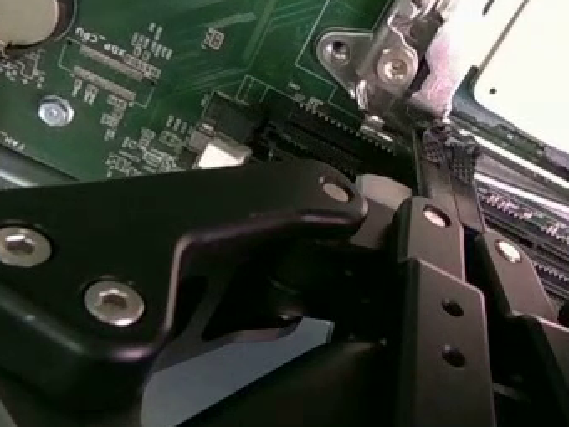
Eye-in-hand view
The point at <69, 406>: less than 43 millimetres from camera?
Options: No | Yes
No
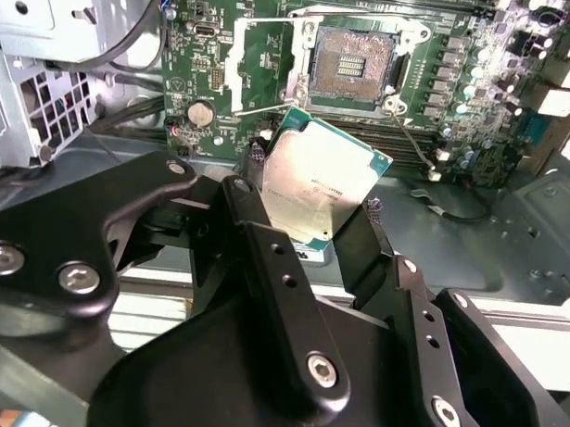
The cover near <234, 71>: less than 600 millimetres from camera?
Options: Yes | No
Yes
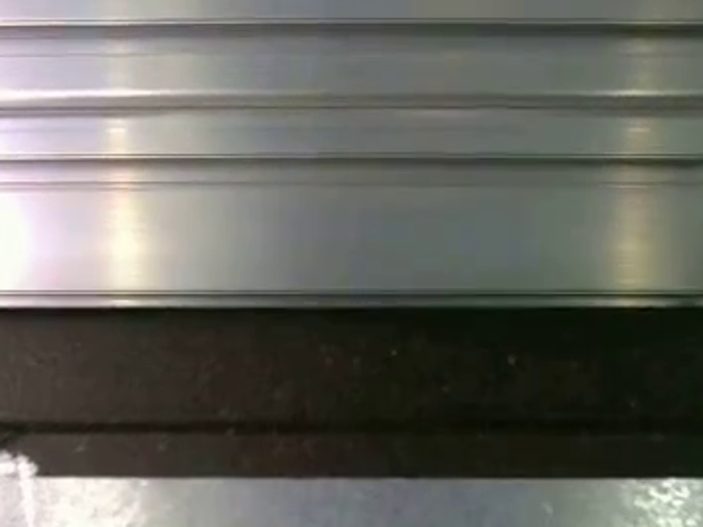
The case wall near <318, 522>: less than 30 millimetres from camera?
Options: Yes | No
No
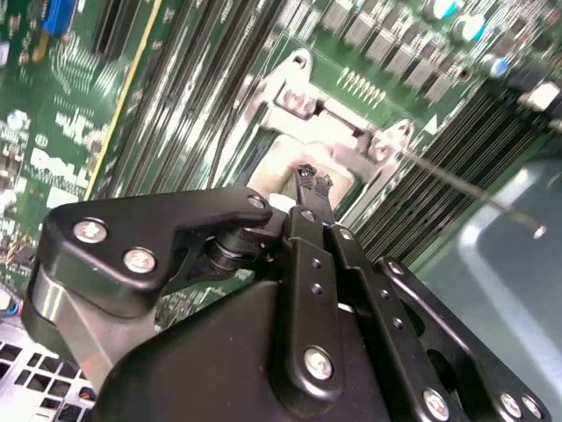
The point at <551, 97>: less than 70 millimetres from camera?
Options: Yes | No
No
